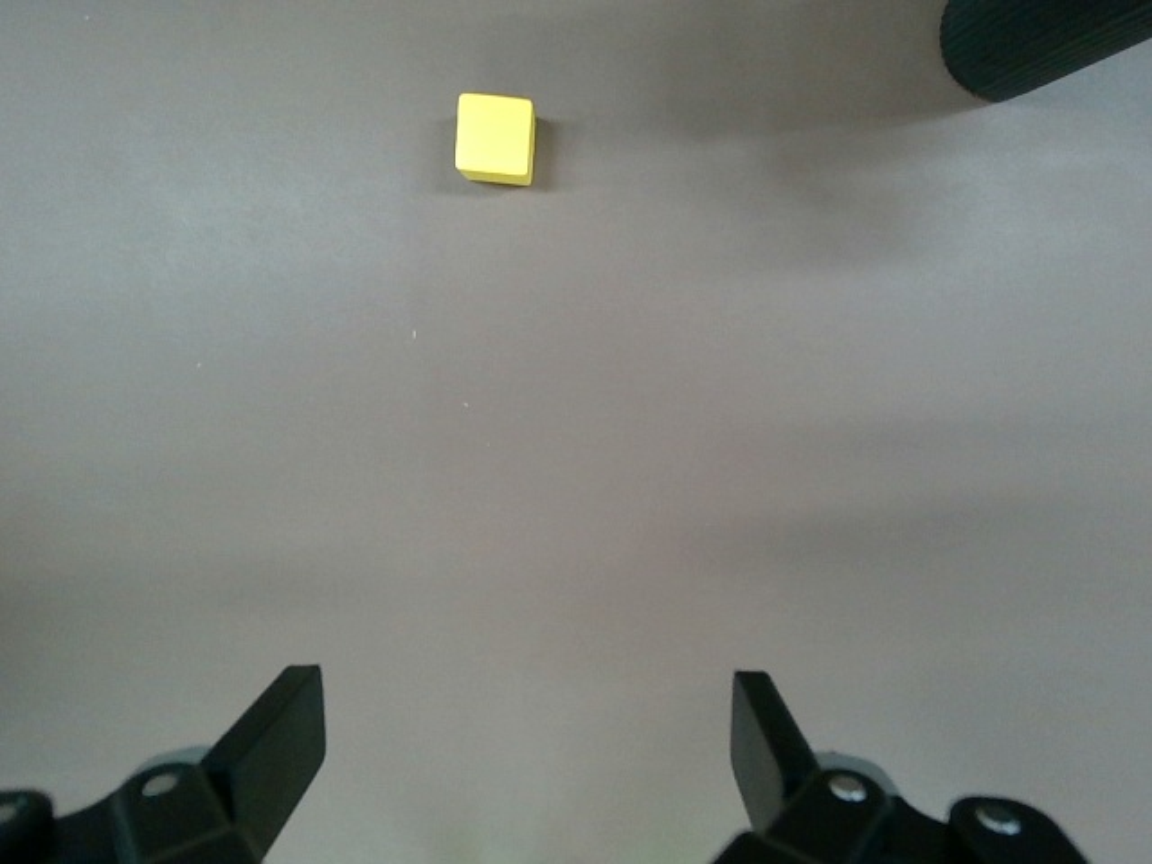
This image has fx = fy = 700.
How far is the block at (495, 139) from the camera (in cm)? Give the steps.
Physical size ~ 5.4 cm
Endpoints: (456, 137), (535, 142)
Size in the image = sqrt((535 - 456)**2 + (142 - 137)**2) = 79 px
Depth = focal length * physical size / size in the image = 700 * 5.4 / 79 = 47.8 cm
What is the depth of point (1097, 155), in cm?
52.1
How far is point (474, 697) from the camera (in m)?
0.613
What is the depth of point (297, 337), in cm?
54.6
